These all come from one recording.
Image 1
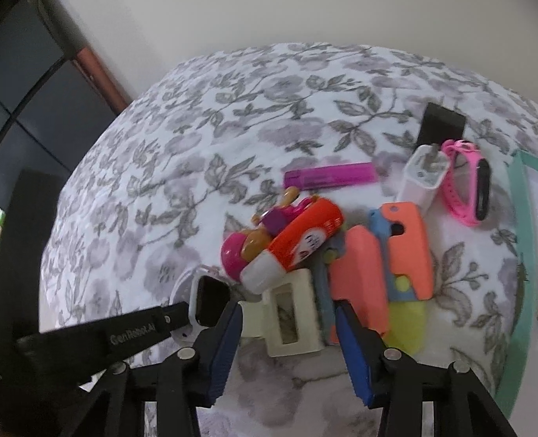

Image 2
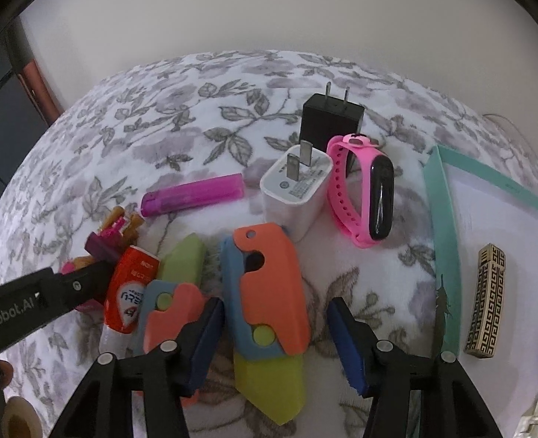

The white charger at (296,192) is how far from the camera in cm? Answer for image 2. Looks like 11.1cm.
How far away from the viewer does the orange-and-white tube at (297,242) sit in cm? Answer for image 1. It's about 14.2cm away.
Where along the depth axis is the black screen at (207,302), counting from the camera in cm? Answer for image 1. Depth: 15.6cm.
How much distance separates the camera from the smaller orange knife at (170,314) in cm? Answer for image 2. Approximately 10.3cm.
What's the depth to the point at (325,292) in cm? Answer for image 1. Roughly 14.3cm from the viewpoint.
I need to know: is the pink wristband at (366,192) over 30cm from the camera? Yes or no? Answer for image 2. no
